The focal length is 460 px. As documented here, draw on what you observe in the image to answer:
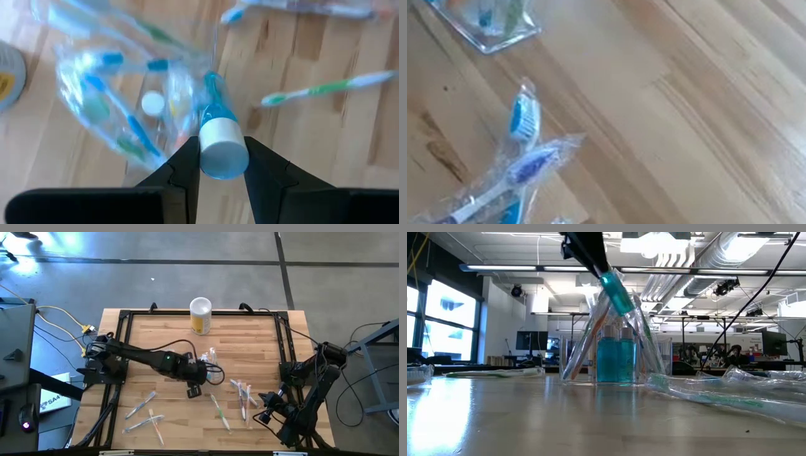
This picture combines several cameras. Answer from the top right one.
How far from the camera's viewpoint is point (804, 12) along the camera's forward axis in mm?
446

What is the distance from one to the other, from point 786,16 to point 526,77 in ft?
0.823

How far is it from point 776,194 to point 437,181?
20.9 centimetres

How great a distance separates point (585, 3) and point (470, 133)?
0.491 ft

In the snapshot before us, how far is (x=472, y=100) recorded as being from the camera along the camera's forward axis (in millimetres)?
269

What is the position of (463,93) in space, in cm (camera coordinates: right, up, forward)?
(-8.6, 1.1, 27.1)

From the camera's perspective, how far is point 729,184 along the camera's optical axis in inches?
11.77

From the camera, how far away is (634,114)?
1.008 feet

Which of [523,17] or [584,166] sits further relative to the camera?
[523,17]

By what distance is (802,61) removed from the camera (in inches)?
15.77

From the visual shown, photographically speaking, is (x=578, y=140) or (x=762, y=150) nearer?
(x=578, y=140)

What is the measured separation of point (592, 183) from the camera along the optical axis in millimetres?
265

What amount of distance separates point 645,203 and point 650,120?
0.201 feet

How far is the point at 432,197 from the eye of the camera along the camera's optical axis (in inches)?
8.83

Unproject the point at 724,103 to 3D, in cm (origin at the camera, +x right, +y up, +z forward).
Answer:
(7.9, 0.5, 34.2)

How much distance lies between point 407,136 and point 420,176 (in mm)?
26

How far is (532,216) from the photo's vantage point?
9.42 inches

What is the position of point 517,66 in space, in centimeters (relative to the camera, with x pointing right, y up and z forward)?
(-5.8, 2.9, 29.8)

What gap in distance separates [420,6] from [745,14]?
10.31 inches

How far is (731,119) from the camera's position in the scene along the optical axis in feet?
1.097
